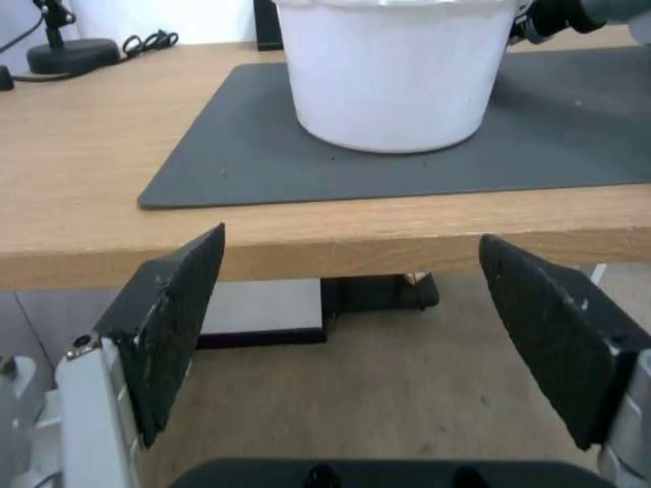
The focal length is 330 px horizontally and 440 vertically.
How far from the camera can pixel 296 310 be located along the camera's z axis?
3.932 ft

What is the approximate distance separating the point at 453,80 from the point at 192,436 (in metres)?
1.025

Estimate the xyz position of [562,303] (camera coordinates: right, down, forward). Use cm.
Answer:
(6.4, 1.1, 8.7)

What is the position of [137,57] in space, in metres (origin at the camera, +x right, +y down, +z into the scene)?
(-0.377, -0.287, 0.663)

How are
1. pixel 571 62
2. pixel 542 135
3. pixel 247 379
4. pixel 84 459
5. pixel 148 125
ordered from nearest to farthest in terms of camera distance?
pixel 84 459 → pixel 542 135 → pixel 148 125 → pixel 571 62 → pixel 247 379

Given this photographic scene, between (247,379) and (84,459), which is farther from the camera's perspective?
(247,379)

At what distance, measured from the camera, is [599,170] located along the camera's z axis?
0.277 metres

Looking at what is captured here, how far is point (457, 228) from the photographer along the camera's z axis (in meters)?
0.238

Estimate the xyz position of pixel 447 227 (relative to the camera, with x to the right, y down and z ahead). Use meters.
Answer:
(0.090, -0.011, 0.240)

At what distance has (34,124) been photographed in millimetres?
407

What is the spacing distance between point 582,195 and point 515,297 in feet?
0.697

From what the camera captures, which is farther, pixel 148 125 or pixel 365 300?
pixel 365 300

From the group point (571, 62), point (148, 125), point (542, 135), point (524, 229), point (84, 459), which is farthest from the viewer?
point (571, 62)

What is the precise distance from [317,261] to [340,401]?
2.887 feet

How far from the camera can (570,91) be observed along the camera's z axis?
16.46 inches

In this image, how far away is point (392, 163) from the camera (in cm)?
29.7

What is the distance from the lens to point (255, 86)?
18.96 inches

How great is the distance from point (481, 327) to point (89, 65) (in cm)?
129.1

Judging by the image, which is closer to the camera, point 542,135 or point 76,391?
point 76,391

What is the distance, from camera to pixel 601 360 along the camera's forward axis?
0.249 feet

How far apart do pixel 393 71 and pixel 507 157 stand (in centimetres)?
12.5

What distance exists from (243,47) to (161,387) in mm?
721

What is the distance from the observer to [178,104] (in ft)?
1.454
